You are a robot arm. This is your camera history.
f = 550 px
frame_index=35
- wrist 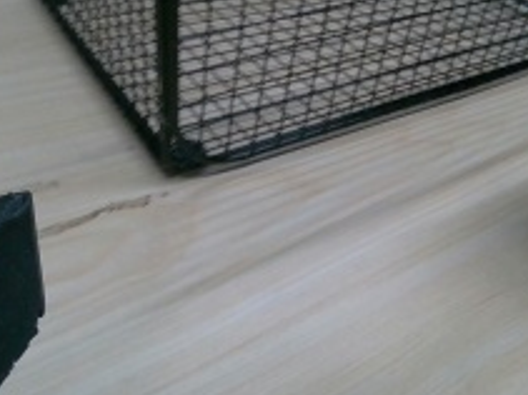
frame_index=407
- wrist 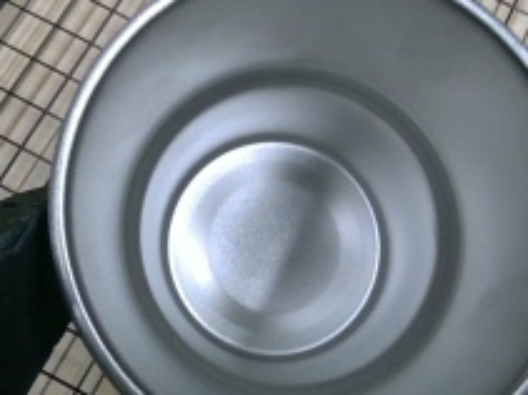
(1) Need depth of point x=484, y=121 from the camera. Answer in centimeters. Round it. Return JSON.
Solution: {"result_cm": 9}
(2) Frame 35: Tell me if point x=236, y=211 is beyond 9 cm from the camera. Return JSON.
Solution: {"result": true}
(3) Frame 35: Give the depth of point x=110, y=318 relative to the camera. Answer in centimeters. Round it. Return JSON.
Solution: {"result_cm": 17}
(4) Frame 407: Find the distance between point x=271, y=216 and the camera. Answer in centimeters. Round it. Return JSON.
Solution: {"result_cm": 11}
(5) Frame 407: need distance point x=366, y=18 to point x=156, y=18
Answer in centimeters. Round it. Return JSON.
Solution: {"result_cm": 3}
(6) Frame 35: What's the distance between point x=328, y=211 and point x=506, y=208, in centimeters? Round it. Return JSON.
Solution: {"result_cm": 8}
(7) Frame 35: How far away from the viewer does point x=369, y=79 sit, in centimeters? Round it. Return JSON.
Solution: {"result_cm": 30}
